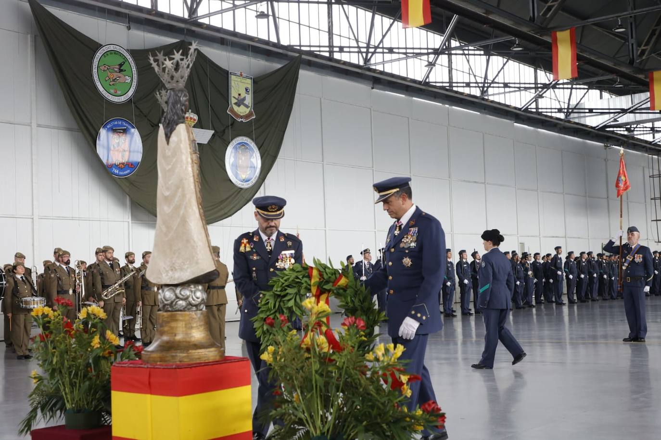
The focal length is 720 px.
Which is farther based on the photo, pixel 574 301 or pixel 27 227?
pixel 574 301

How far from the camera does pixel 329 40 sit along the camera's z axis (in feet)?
66.6

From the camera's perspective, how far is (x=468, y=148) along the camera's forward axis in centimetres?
2606

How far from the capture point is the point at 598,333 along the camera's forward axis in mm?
12656

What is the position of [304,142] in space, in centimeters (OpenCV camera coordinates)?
(-72, -217, 2016)

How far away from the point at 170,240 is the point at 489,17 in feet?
44.2

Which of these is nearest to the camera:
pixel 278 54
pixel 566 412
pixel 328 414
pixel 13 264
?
pixel 328 414

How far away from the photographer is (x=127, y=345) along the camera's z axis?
4.52m

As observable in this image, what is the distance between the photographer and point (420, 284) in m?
4.57

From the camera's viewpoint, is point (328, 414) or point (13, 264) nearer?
point (328, 414)

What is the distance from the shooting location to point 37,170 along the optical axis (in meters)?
14.9

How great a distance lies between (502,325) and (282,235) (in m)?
4.37

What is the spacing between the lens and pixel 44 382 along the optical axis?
467cm

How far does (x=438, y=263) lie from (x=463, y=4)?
1171cm

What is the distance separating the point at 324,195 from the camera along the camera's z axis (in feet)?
67.8

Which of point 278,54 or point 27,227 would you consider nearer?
point 27,227

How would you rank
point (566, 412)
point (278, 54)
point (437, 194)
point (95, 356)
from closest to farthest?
point (95, 356), point (566, 412), point (278, 54), point (437, 194)

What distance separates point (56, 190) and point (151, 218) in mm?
2295

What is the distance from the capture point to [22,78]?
1487 centimetres

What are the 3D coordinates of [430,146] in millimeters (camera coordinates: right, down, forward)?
(3365, -2481, 24438)

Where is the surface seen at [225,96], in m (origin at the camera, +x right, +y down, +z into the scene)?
(-2.56, -3.01, 17.70)

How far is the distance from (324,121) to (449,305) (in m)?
6.25

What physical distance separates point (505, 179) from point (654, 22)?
31.0 ft
